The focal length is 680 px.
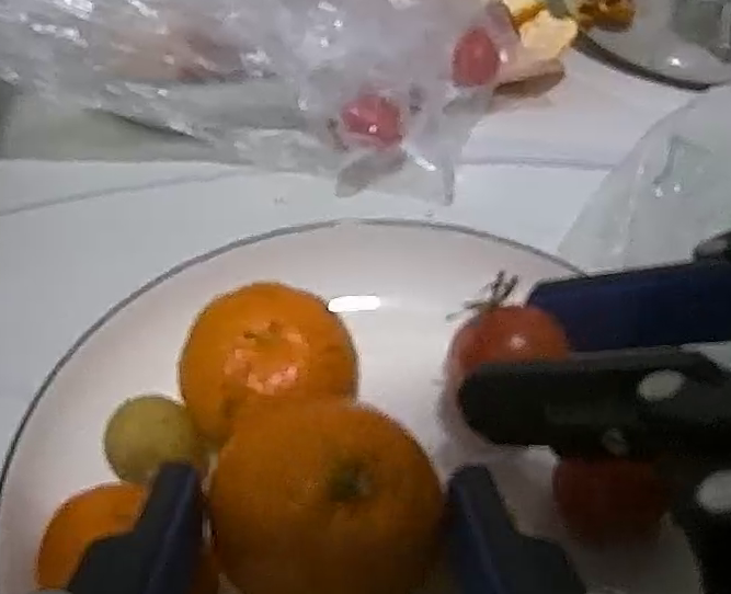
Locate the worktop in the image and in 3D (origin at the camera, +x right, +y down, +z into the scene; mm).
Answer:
(18, 223), at (-155, -34, 270)

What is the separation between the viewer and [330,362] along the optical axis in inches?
6.13

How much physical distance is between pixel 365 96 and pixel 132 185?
111 millimetres

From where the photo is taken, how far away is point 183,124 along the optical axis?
285 mm

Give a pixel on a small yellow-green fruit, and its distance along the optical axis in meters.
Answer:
(149, 438), 0.152 meters

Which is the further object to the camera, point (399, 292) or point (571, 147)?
point (571, 147)

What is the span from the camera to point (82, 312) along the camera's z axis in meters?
0.227

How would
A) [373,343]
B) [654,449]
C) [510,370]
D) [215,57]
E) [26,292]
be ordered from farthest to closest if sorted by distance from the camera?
1. [215,57]
2. [26,292]
3. [373,343]
4. [510,370]
5. [654,449]

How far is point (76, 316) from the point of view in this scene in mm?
226

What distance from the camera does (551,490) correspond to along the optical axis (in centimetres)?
15.1

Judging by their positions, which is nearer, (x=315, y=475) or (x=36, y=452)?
(x=315, y=475)

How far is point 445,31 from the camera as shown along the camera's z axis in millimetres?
290

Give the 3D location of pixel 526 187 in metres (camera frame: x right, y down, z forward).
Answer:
(0.069, -0.047, 0.279)

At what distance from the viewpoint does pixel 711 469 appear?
81mm

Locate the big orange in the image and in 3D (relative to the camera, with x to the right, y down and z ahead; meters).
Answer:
[324, 529], at (-0.006, 0.035, 0.097)

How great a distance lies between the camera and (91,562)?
0.280ft

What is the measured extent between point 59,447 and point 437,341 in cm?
11.1

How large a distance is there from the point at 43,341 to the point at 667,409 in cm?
20.1

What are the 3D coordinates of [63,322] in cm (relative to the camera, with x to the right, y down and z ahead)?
(-10.8, 0.9, 22.3)

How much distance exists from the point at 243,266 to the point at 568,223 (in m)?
0.135
